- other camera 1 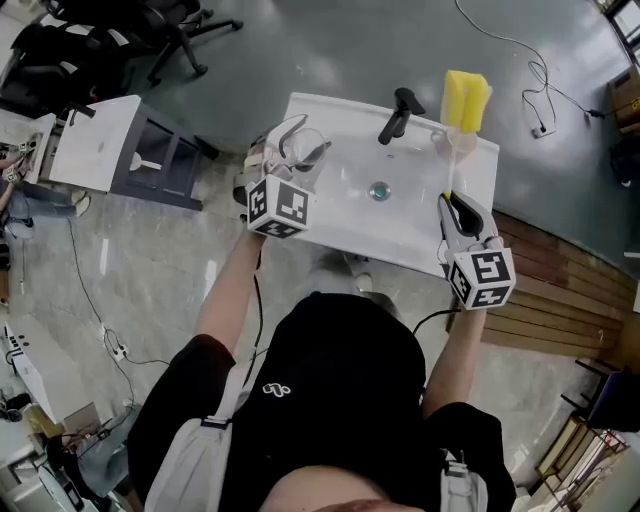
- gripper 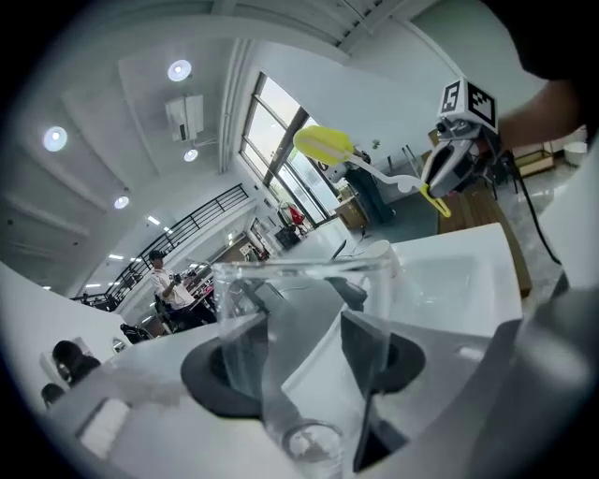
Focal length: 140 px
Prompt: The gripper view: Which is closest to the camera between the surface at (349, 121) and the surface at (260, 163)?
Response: The surface at (349, 121)

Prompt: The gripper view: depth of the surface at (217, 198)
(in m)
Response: 5.08 m

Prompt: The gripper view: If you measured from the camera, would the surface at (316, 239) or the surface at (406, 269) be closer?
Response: The surface at (406, 269)

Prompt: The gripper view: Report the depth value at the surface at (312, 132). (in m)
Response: 0.17 m

